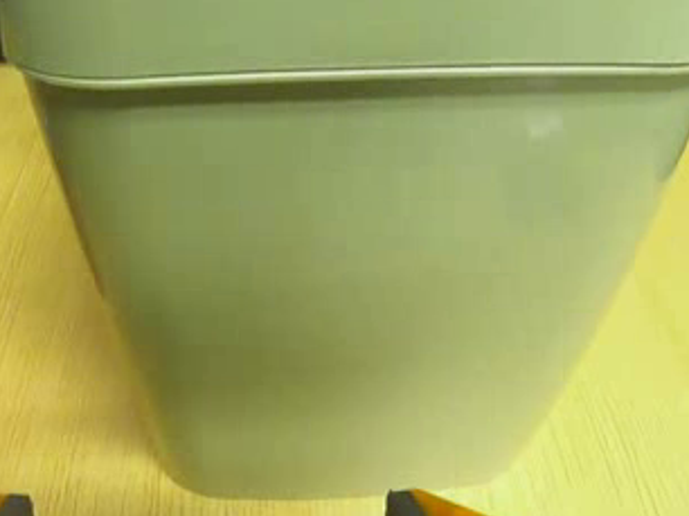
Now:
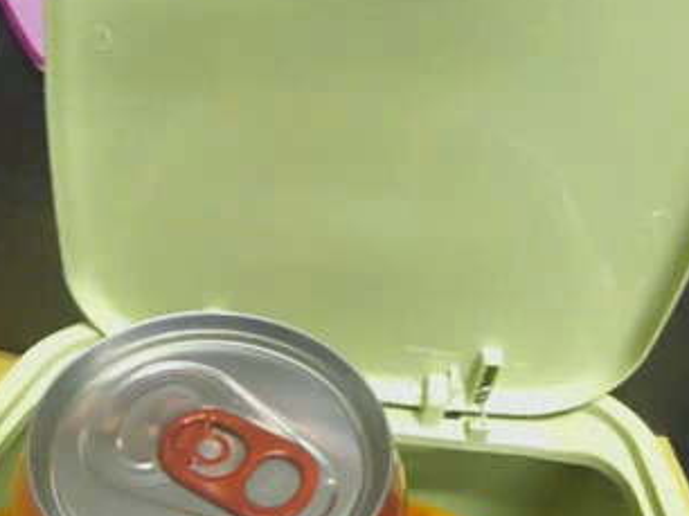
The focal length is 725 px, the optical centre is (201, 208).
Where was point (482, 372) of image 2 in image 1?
out of view
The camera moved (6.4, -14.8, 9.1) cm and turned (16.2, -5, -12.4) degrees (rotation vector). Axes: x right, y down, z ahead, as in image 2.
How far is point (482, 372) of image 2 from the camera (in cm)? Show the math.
Same point in image 1: out of view, so can't triangulate
Depth by eye ≈ 19.9 cm
